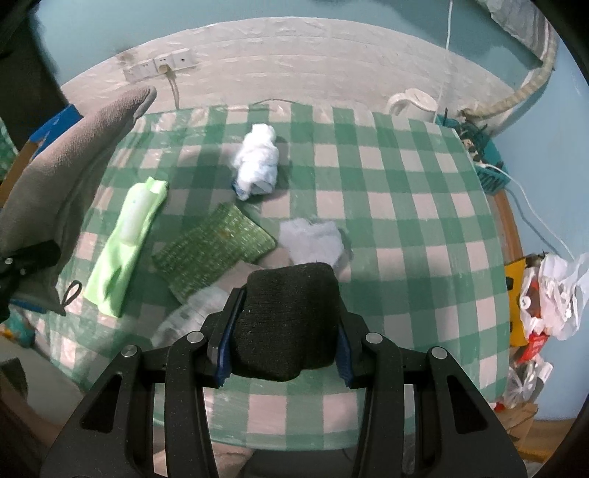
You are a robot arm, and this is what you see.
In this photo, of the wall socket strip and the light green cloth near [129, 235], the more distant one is the wall socket strip.
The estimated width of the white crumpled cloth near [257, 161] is 2.0 inches.
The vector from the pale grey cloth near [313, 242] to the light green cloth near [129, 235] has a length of 7.9 inches.
